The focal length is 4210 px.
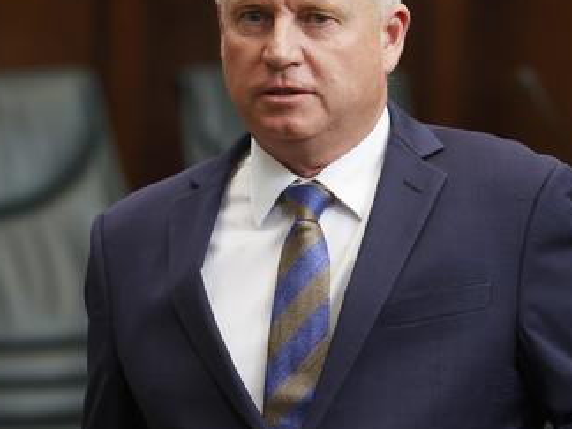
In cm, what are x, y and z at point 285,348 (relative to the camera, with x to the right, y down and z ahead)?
(0, 11, 354)

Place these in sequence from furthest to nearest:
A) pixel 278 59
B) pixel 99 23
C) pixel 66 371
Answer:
pixel 99 23
pixel 66 371
pixel 278 59

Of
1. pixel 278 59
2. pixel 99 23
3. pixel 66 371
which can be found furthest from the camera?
pixel 99 23

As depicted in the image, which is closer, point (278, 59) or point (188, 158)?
point (278, 59)

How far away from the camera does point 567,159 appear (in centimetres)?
949

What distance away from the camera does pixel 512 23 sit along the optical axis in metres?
9.69

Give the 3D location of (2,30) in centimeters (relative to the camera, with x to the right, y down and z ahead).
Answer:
(-63, -41, 932)

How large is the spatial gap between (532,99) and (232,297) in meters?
5.81

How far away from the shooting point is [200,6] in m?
9.50

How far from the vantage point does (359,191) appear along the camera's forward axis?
3.66 m

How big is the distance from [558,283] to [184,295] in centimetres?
32

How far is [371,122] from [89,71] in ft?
18.3

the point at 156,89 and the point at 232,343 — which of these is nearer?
the point at 232,343

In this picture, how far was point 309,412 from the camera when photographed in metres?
3.48

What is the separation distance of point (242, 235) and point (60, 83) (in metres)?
4.57

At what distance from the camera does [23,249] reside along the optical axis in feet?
26.1

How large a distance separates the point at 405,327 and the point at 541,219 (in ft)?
0.51

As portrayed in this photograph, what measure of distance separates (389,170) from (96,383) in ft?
1.13

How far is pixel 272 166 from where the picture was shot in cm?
367

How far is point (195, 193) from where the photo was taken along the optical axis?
376 cm

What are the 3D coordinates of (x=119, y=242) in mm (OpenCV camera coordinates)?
(-149, 25, 3777)

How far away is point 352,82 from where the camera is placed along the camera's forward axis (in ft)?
11.7

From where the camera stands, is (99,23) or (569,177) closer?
(569,177)
